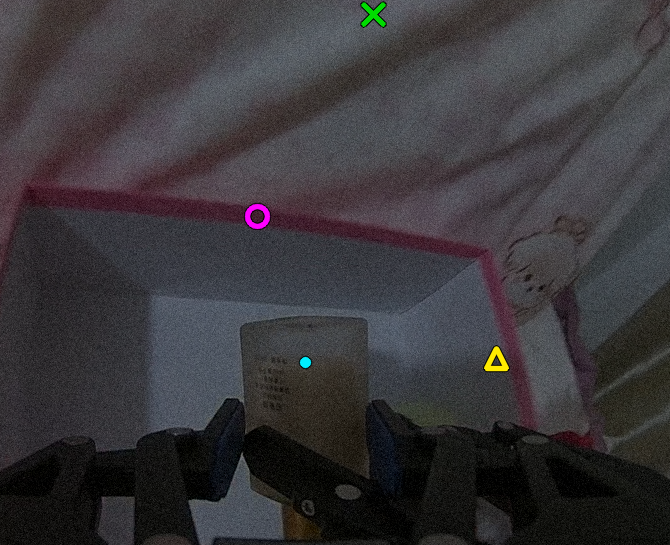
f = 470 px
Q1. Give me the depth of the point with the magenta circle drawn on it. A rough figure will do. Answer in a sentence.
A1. From where the picture was taken, the point with the magenta circle drawn on it is about 24 centimetres away.

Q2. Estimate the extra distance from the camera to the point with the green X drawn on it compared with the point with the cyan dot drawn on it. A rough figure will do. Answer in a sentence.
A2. Behind the point with the cyan dot drawn on it, at a greater camera distance, sits the point with the green X drawn on it, by 7 centimetres.

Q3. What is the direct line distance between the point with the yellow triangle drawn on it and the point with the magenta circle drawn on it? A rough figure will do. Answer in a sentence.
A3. distance from the point with the yellow triangle drawn on it to the point with the magenta circle drawn on it is roughly 17 centimetres

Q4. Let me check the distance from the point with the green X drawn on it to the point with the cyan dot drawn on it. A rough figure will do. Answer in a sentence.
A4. Between the point with the green X drawn on it and the point with the cyan dot drawn on it, the distance is 18 centimetres.

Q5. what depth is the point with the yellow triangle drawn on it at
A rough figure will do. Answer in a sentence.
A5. The point with the yellow triangle drawn on it has a depth from the camera of 29 centimetres.

